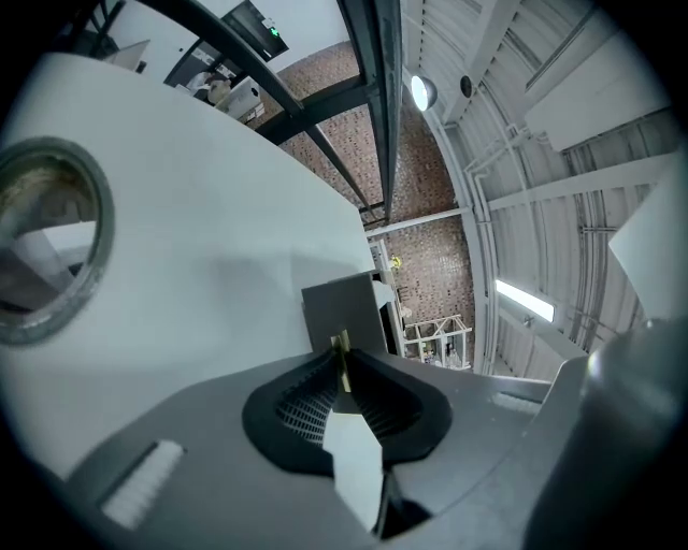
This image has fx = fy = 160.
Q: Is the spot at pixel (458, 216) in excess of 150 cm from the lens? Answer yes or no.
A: yes
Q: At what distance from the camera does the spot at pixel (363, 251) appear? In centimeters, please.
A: 52.0
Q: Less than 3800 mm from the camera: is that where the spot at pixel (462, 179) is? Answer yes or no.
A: yes
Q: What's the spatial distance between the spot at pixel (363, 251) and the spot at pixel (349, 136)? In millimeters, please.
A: 3660
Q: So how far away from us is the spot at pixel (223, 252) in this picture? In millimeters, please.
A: 85
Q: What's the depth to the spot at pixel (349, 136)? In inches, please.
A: 113.0
